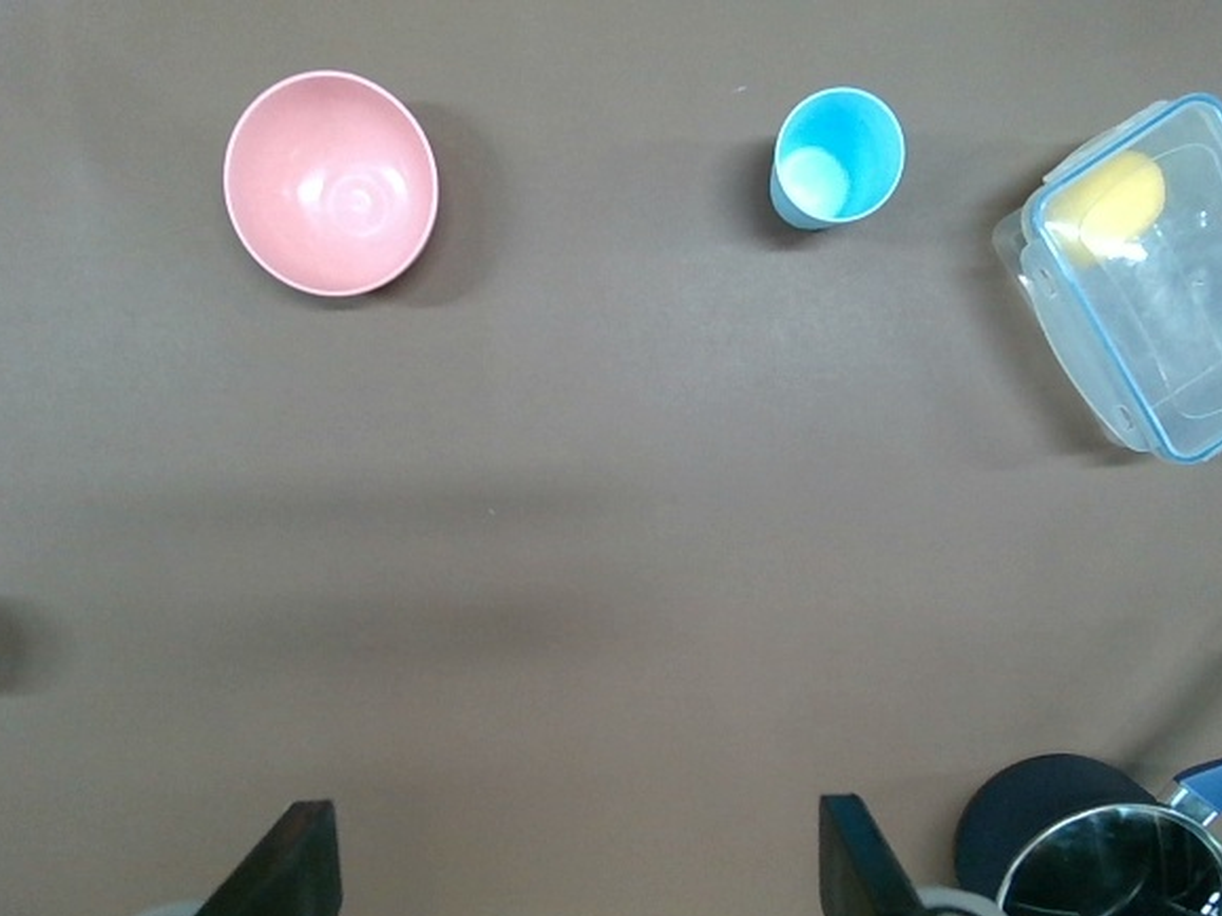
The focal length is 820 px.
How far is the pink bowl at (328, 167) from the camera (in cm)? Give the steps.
True size ≈ 13.6 cm
Opposite edges: (256, 258), (407, 107)
Size in the image = √((407 − 256)² + (258 − 107)²) = 214 px
Distance from the camera = focal length × true size ÷ size in the image = 820 × 13.6 ÷ 214 = 52.1 cm
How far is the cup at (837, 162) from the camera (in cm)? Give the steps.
True size ≈ 8.8 cm
Opposite edges: (837, 87), (837, 222)
Size in the image = 222 − 87 = 135 px
Distance from the camera = focal length × true size ÷ size in the image = 820 × 8.8 ÷ 135 = 53.5 cm
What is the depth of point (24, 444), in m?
0.58
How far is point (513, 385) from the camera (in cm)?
57.4
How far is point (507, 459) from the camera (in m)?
0.58
